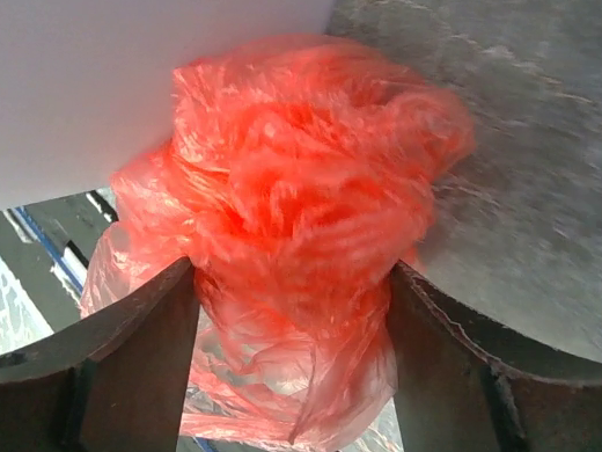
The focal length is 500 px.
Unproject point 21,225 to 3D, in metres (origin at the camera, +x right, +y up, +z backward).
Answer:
(-0.194, 0.001, -0.342)

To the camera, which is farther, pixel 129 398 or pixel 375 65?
pixel 375 65

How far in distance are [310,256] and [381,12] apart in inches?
3.53

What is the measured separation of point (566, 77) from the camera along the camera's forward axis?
5.35 inches

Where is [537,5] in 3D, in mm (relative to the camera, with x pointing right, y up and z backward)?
(65, 61, -137)

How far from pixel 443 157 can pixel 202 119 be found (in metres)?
0.070

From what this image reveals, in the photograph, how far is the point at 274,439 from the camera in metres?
0.142

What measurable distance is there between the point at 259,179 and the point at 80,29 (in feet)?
0.187

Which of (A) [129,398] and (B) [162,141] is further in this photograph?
(B) [162,141]

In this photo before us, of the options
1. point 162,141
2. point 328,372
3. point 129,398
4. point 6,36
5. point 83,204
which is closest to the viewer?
point 129,398

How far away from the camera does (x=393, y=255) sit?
0.437ft

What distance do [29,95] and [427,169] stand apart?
0.345 ft

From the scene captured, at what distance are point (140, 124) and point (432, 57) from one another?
0.306 feet

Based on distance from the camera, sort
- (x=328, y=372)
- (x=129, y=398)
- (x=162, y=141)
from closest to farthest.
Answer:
1. (x=129, y=398)
2. (x=328, y=372)
3. (x=162, y=141)

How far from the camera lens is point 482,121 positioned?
0.496 ft

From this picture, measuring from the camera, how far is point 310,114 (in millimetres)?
134

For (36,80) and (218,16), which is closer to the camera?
(36,80)

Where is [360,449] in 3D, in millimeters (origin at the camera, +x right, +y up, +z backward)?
(24, -89, -203)

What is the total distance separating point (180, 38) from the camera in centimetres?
13.9

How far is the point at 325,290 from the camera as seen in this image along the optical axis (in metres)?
0.131

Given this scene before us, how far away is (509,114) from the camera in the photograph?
0.146 meters

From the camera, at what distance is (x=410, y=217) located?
0.436 feet

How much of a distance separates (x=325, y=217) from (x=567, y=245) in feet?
0.236
